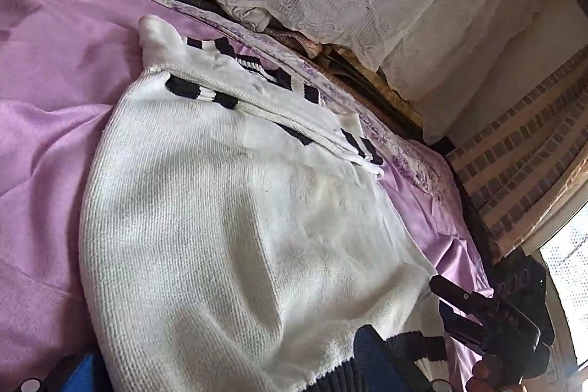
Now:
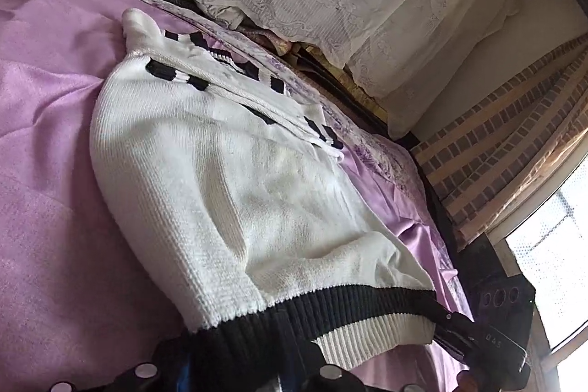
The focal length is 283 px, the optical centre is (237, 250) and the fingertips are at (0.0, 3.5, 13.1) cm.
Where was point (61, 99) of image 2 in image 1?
[62, 138]
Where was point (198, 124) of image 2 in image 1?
[226, 157]
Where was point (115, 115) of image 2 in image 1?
[127, 152]
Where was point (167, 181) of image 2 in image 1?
[187, 239]
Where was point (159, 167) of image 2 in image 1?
[178, 220]
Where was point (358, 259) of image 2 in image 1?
[402, 309]
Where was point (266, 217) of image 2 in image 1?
[306, 277]
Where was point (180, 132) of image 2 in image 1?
[205, 168]
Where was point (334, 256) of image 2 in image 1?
[377, 310]
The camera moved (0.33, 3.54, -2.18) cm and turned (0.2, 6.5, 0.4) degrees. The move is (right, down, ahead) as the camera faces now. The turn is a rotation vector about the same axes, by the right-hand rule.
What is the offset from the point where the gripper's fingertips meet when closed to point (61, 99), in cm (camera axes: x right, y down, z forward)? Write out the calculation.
In image 1: (62, 138)
Lens distortion: too large to triangulate
Depth by eye ≈ 12.9 cm
Right of the camera ≈ -10.7 cm
Down from the camera ≈ -9.2 cm
Offset = (right, down, depth) - fingertips = (-10.7, -9.2, 12.9) - (0.0, 3.5, 13.1) = (-10.7, -12.7, -0.2) cm
If I closed now, would that point be between the fingertips? no
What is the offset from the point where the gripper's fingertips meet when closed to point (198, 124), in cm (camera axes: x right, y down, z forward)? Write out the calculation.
In image 1: (226, 157)
Lens distortion: too large to triangulate
Depth by eye ≈ 19.1 cm
Right of the camera ≈ -2.9 cm
Down from the camera ≈ -9.2 cm
Offset = (right, down, depth) - fingertips = (-2.9, -9.2, 19.1) - (0.0, 3.5, 13.1) = (-2.9, -12.7, 6.0) cm
If I closed now, would that point be between the fingertips? no
